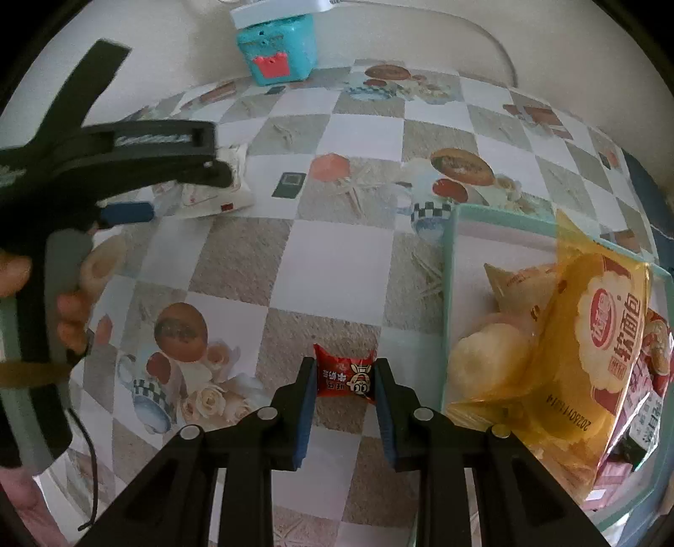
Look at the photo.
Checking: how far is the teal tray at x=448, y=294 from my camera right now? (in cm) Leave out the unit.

11.7

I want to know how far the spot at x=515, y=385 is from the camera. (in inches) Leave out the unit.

3.6

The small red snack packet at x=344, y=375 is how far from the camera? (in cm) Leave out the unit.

11.8

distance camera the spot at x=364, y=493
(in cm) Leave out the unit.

11.6

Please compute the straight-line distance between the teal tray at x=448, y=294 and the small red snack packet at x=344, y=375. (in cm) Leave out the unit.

6.2

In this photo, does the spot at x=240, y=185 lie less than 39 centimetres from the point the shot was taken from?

Yes

